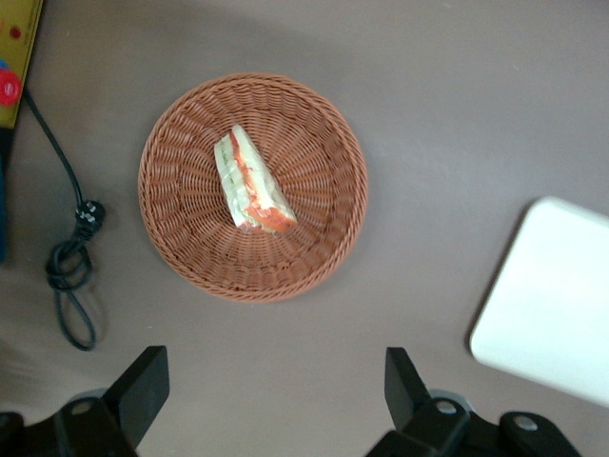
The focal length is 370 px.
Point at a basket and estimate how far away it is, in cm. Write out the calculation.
Pixel: (181, 238)
Endpoints: (138, 188), (367, 188)
Apparent span = 367 − 138 = 229 px
True span ≈ 29.1 cm
Depth = focal length × true span ÷ apparent span = 370 × 29.1 ÷ 229 = 47.0 cm
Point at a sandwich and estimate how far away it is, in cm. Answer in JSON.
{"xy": [250, 181], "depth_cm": 41.8}
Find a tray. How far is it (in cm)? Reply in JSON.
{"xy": [547, 305], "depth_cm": 55.9}
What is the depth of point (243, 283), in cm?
50.5
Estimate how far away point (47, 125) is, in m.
0.502
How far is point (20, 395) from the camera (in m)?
0.563
